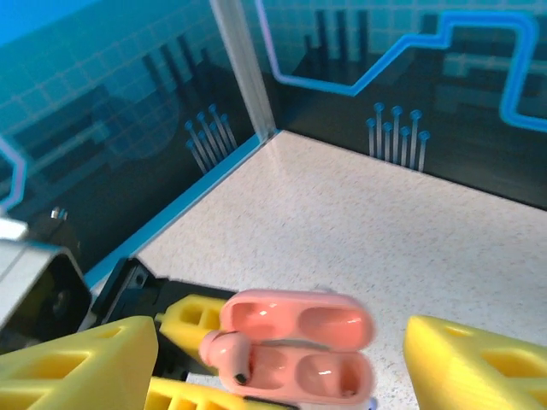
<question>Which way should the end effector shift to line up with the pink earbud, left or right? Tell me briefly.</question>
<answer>Left.</answer>
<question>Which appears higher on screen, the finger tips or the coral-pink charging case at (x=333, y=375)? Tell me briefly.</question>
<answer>The finger tips are higher in the shot.</answer>
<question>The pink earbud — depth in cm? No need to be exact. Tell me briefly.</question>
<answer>Estimated at 13 cm.</answer>
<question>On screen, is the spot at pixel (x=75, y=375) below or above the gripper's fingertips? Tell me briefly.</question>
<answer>In the image, the spot at pixel (x=75, y=375) is below the gripper's fingertips.</answer>
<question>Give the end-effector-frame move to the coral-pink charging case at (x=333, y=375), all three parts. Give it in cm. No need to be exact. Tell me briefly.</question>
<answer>About 2 cm right, 5 cm down and 2 cm forward.</answer>
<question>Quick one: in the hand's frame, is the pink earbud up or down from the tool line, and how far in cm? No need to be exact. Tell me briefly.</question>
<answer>About 4 cm down.</answer>
